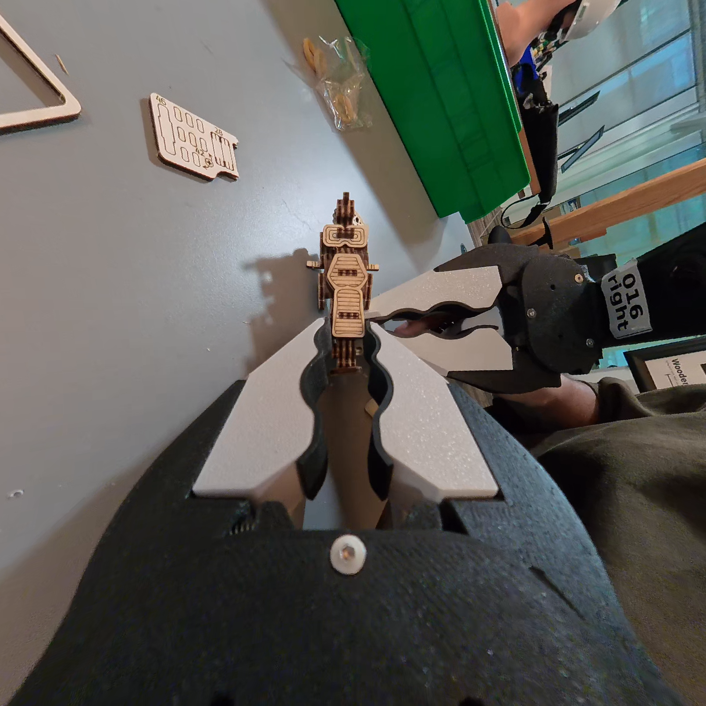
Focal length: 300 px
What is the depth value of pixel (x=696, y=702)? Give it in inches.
About 4.8 inches
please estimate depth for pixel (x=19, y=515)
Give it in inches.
About 2.9 inches
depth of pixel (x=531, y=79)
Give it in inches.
About 47.3 inches
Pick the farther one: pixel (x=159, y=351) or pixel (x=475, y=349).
Pixel (x=475, y=349)
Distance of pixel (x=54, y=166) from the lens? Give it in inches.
About 3.6 inches
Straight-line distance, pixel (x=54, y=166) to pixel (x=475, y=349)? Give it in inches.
About 7.4 inches
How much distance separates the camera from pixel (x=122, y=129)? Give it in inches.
About 4.3 inches
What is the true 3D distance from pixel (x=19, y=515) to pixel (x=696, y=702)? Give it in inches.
About 9.8 inches
